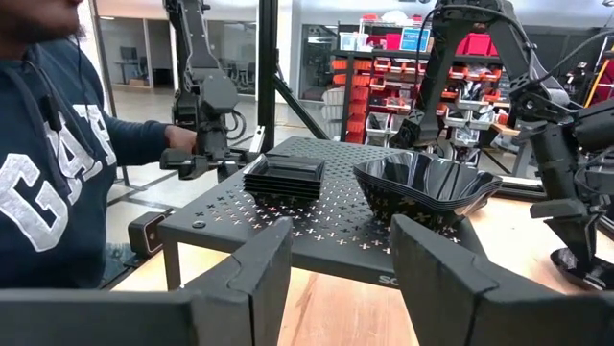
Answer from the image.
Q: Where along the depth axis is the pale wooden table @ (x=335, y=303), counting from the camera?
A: 0.37 m
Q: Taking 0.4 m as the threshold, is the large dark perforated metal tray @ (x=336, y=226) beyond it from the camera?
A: No
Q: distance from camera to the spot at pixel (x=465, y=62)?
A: 2.14 m
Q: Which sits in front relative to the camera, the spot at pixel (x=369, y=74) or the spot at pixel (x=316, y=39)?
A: The spot at pixel (x=369, y=74)
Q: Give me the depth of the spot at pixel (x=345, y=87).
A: 2.83 m
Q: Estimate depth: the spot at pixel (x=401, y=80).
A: 2.72 m
